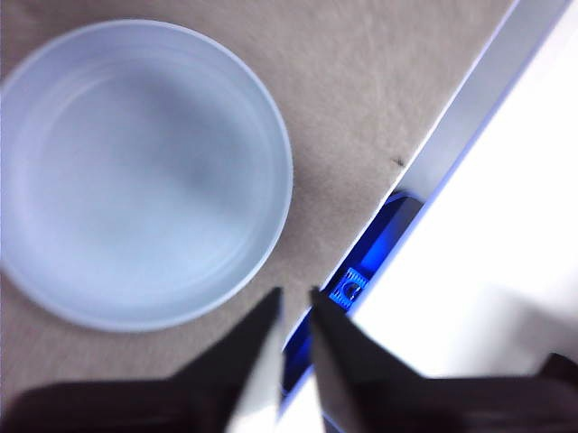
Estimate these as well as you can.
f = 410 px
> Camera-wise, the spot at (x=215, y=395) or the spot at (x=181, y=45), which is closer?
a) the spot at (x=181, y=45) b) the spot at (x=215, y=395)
b) the spot at (x=215, y=395)
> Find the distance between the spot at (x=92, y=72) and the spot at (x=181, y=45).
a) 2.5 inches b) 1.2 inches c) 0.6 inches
a) 2.5 inches
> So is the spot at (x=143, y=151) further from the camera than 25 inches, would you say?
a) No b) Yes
a) No
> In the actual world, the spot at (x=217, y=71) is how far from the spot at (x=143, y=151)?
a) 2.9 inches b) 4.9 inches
a) 2.9 inches
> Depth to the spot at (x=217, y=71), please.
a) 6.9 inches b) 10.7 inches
b) 10.7 inches
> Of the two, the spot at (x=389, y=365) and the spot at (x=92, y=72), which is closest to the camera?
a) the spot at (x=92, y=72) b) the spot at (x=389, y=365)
b) the spot at (x=389, y=365)
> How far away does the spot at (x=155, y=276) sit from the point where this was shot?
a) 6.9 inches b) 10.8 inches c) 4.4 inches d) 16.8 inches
b) 10.8 inches
